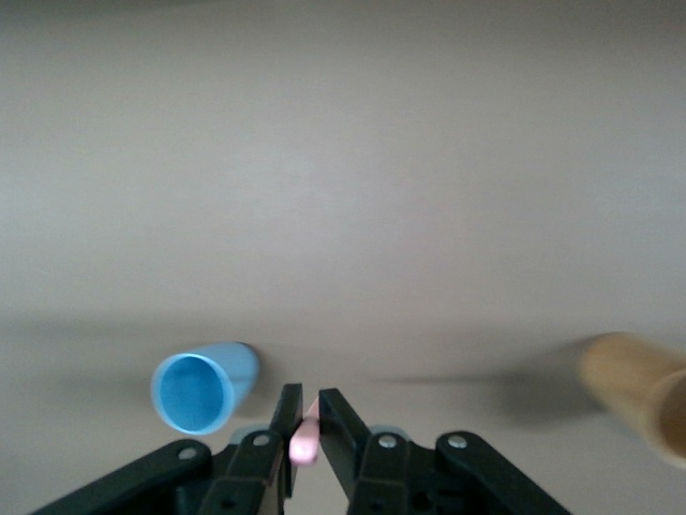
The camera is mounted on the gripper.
Which is closer: the chopstick at <307, 439>, the spot at pixel <516, 43>? The chopstick at <307, 439>
depth of the spot at pixel <578, 296>
In cm, please. About 43.6cm
How far is the spot at pixel <296, 487> from me, looking through this camera in cm? About 49.1cm
How far does the camera sit from the spot at pixel <610, 200> in cm? About 42.7cm
So how far away from us is the spot at pixel <522, 182> in this picture in cm? About 43.8cm
How far would I have to move to get from the spot at pixel <516, 43> to the chopstick at <307, 439> in a straight line in cm? About 45.8cm
What distance is the spot at pixel <1, 207> from the camera at in cm? About 53.0cm
Work out how far the spot at pixel <265, 186> is from the camera's viewpoint. In cm, please. About 47.9cm
